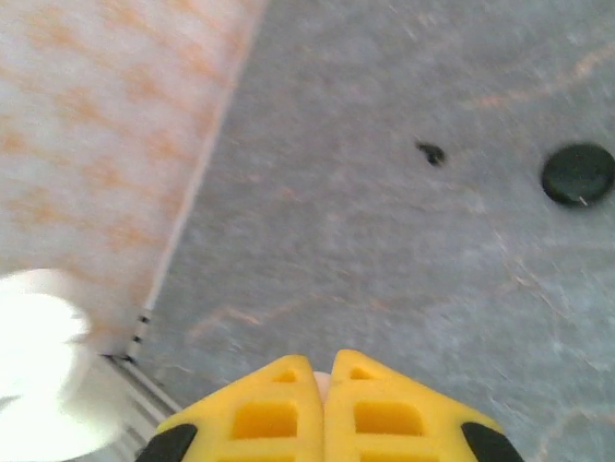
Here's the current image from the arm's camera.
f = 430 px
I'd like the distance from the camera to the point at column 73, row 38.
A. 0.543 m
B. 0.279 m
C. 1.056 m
A
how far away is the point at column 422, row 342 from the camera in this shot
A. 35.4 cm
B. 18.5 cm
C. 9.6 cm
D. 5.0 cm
A
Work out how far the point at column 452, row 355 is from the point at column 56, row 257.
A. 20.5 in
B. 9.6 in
A
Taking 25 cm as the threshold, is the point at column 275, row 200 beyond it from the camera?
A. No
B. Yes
B
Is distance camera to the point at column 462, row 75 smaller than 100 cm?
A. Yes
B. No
A
